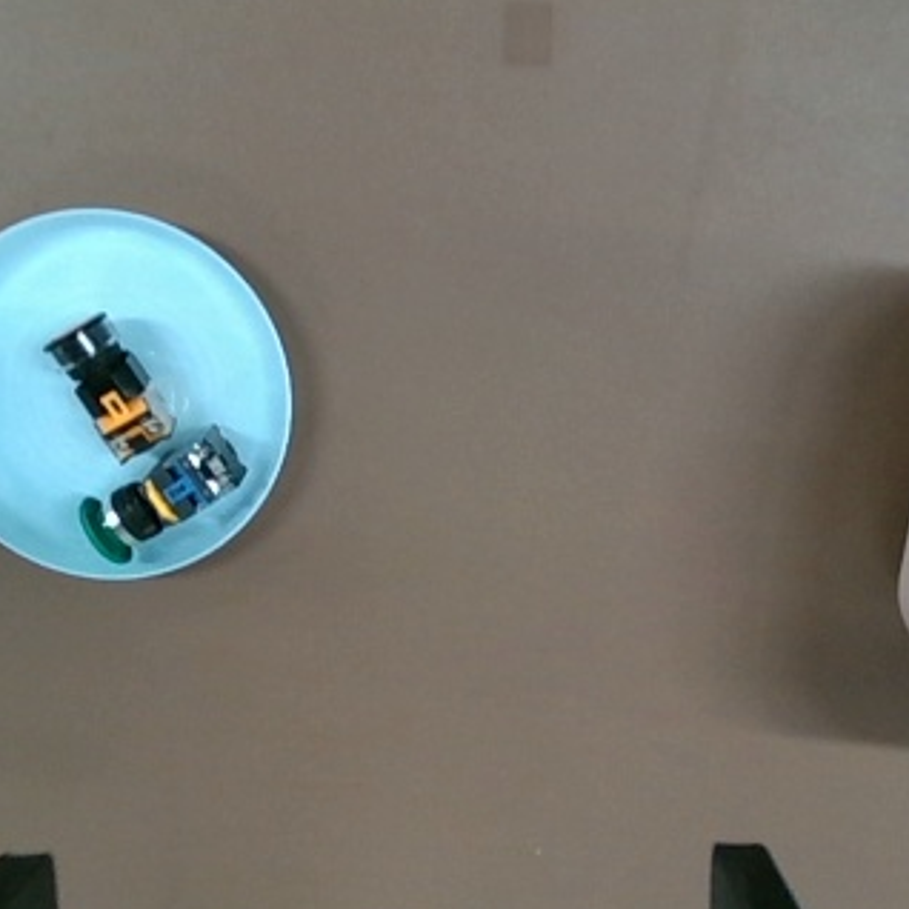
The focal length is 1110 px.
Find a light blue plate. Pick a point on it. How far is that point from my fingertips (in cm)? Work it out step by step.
Where the fingertips would meet: pixel (391, 874), depth ≈ 16.4 cm
Light blue plate: pixel (15, 450), depth ≈ 56.7 cm
Forward = object depth - fingertip depth = 56.7 - 16.4 = 40.3 cm
Right of the fingertips ≈ -21.8 cm
Down from the fingertips ≈ -6.5 cm
Total distance = √(forward² + right² + down²) = √(40.3² + (-21.8)² + (-6.5)²) = 46.3 cm
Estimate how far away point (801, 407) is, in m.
0.570
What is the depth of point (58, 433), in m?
0.565
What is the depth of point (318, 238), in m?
0.549
